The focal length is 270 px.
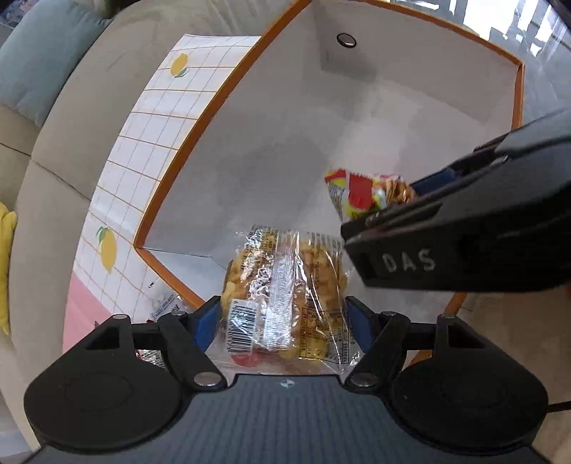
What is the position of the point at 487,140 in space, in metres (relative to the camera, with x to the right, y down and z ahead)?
(0.216, -0.106, 0.212)

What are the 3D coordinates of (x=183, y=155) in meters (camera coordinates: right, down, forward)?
(-0.075, -0.061, 0.178)

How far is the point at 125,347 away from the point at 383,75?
1.093 feet

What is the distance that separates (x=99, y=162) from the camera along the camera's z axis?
1.300ft

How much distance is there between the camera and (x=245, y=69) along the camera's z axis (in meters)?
0.177

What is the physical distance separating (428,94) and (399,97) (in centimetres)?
3.7

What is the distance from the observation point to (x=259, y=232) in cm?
15.2

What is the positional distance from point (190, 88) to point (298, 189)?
25.3 centimetres

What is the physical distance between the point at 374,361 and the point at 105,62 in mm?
783

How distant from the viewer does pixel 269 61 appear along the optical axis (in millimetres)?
191

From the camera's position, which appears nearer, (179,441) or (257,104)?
(179,441)

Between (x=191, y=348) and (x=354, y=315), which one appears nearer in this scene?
(x=191, y=348)

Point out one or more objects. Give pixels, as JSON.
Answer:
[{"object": "clear snack bag", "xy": [286, 282]}]

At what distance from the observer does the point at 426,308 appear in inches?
8.30

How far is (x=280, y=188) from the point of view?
269 mm

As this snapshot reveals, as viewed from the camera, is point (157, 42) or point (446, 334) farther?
point (157, 42)

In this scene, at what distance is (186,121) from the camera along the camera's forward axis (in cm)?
32.8

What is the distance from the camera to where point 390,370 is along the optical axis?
2.47 inches
